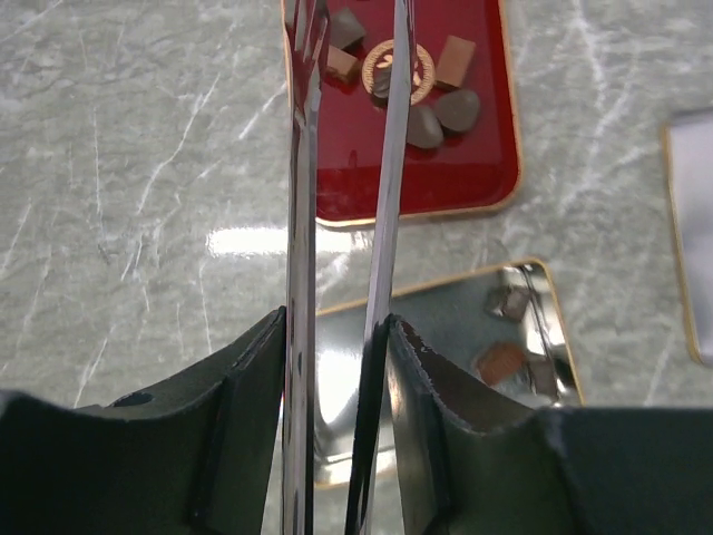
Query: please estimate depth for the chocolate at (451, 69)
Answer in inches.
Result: It's about 12.8 inches away.
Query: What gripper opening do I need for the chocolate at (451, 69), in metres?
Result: It's about 0.023 metres across.
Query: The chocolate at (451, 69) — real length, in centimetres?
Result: Approximately 3.9 centimetres.
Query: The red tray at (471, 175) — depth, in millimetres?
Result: I'd estimate 337 millimetres.
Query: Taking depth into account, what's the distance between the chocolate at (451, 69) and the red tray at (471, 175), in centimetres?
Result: Roughly 8.0 centimetres in a straight line.
